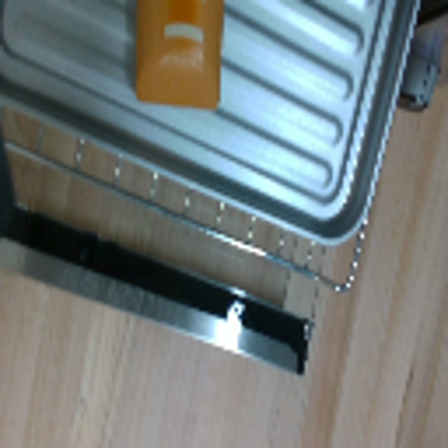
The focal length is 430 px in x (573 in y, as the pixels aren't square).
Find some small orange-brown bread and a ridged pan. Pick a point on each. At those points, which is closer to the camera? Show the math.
Small orange-brown bread: pixel (180, 50), depth: about 22.9 cm
Ridged pan: pixel (264, 131), depth: about 28.3 cm
Comparison: 22.9 < 28.3
Answer: small orange-brown bread
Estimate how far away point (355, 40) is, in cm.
29.0
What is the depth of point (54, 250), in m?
0.314
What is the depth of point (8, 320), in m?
0.333
